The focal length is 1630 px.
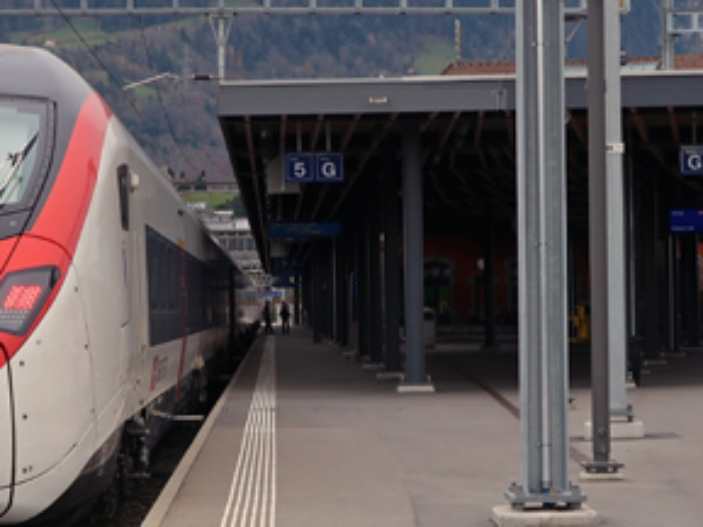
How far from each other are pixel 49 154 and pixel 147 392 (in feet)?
11.4

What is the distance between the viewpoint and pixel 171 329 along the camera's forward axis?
51.7ft

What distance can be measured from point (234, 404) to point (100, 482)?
529 inches

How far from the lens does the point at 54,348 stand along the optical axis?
9002 millimetres

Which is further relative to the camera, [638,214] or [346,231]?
[346,231]

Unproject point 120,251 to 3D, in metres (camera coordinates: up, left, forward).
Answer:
(0.08, 1.52, 10.75)

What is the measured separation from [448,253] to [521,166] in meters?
45.1

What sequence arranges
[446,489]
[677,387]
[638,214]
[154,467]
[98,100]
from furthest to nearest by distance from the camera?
[638,214], [677,387], [154,467], [446,489], [98,100]

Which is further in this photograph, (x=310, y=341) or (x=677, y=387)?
(x=310, y=341)

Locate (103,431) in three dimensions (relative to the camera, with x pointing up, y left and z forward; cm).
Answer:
(-102, 150, 988)

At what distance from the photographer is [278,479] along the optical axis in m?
13.9

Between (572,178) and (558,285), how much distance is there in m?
24.8

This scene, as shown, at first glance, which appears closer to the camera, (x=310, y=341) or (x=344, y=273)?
(x=344, y=273)

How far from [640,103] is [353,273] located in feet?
64.4

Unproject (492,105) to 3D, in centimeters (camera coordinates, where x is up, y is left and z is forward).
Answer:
(226, -202, 2335)

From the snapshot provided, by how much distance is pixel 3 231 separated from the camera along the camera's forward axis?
9139 millimetres

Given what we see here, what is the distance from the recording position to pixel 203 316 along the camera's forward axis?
2267 centimetres

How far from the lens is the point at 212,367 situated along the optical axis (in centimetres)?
2895

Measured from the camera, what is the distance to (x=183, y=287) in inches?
719

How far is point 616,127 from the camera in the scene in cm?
1714

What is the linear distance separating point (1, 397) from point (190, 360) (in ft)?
36.0

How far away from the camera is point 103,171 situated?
402 inches

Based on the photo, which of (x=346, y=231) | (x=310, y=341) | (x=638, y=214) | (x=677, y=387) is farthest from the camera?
(x=310, y=341)
